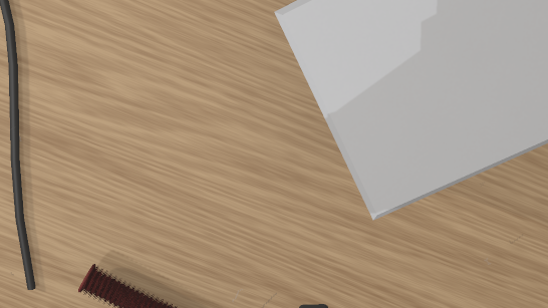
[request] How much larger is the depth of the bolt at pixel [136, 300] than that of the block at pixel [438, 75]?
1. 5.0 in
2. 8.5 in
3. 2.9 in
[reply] 3
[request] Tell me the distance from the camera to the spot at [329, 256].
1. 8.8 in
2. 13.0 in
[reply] 1
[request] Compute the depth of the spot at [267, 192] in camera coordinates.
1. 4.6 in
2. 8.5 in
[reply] 2
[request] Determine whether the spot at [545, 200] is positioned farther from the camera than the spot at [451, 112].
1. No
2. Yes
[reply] 2
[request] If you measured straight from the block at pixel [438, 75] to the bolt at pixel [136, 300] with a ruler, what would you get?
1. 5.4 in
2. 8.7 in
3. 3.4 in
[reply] 1
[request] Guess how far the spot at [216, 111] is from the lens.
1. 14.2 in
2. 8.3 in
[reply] 2
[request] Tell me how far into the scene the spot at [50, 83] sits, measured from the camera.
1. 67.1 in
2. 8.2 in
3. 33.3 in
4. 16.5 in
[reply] 2
